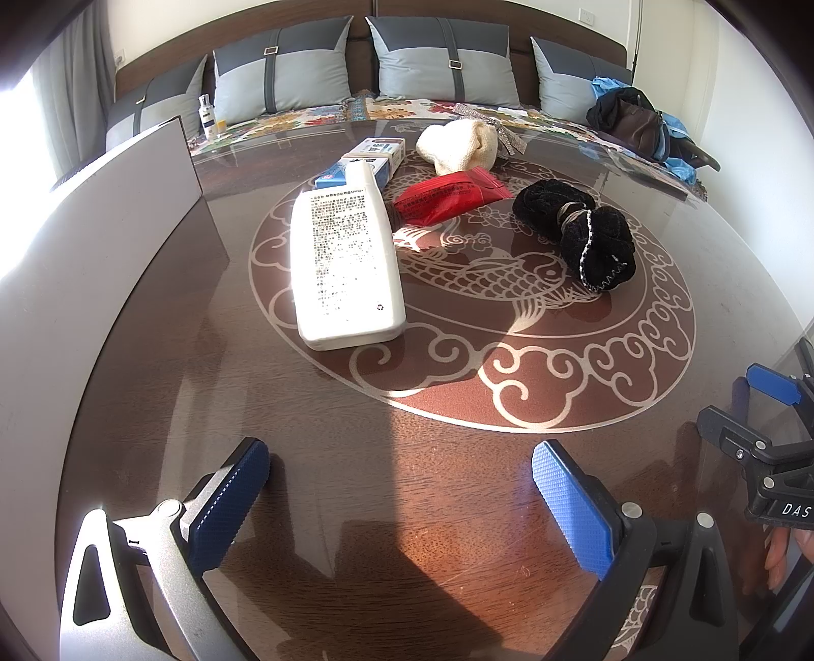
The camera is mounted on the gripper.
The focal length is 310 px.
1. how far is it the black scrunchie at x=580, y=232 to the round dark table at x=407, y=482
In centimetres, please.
Around 16.6 cm.
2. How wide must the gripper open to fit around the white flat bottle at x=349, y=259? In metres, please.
Close to 0.050 m.
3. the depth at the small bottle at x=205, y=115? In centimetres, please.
I'd say 64.4 cm.
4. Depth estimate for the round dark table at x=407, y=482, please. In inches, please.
I'd estimate 4.3 in.
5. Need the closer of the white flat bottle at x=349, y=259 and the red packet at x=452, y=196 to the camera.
The white flat bottle, it seems.
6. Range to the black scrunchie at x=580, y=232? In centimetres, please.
The depth is 15.5 cm.
